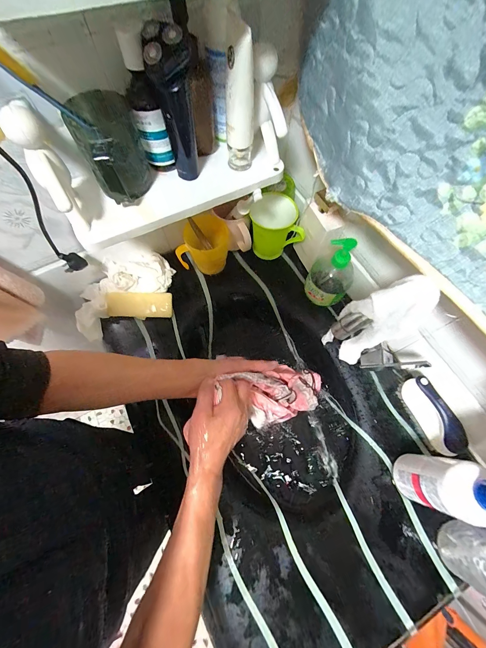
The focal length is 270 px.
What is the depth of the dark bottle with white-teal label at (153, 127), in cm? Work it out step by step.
Opposite edges: (132, 71), (165, 170)
Actual size: about 13.8 cm
Size in pixels = sqrt((165 - 132)^2 + (170 - 71)^2) = 104 px
Distance = focal length * actual size / size in pixels = 270 * 13.8 / 104 = 35.8 cm
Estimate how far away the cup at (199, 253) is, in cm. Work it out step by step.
Opposite edges: (205, 212), (205, 275)
Actual size: about 13.8 cm
Size in pixels = 275 - 212 = 63 px
Distance = focal length * actual size / size in pixels = 270 * 13.8 / 63 = 59.1 cm
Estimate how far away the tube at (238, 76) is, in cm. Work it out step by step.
Opposite edges: (237, 3), (236, 170)
Actual size: about 22.3 cm
Size in pixels = sqrt((237 - 236)^2 + (170 - 3)^2) = 167 px
Distance = focal length * actual size / size in pixels = 270 * 22.3 / 167 = 36.1 cm
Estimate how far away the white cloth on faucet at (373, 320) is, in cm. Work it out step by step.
Opposite edges: (323, 343), (436, 286)
Actual size: about 16.5 cm
Size in pixels = sqrt((436 - 323)^2 + (343 - 286)^2) = 127 px
Distance = focal length * actual size / size in pixels = 270 * 16.5 / 127 = 35.1 cm
